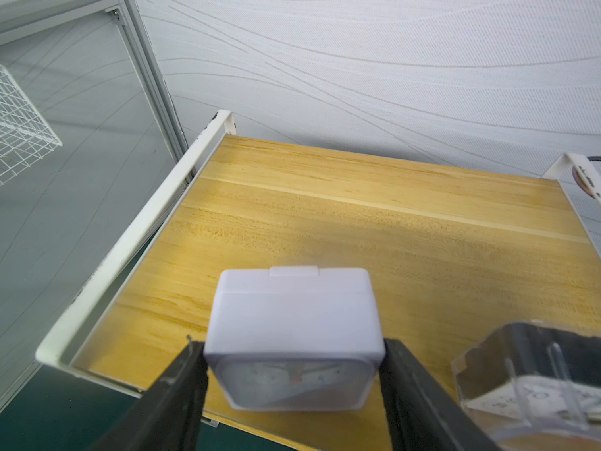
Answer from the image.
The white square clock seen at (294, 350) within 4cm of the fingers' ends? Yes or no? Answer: Yes.
